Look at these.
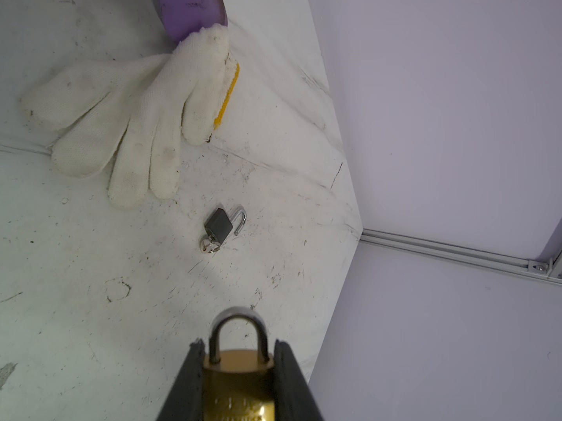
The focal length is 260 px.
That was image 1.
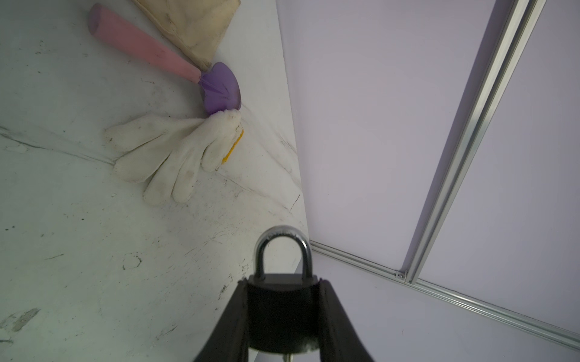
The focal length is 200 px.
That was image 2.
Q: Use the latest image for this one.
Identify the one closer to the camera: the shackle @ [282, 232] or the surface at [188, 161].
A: The shackle @ [282, 232]
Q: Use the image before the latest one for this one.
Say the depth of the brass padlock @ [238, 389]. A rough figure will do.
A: Around 7 cm
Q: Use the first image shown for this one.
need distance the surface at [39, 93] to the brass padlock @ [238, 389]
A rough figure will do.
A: Around 20 cm
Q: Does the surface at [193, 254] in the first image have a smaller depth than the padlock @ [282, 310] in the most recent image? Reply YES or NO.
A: NO
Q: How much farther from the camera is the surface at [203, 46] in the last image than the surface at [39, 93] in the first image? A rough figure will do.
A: 13 cm
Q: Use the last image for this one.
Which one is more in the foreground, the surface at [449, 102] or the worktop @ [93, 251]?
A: The worktop @ [93, 251]
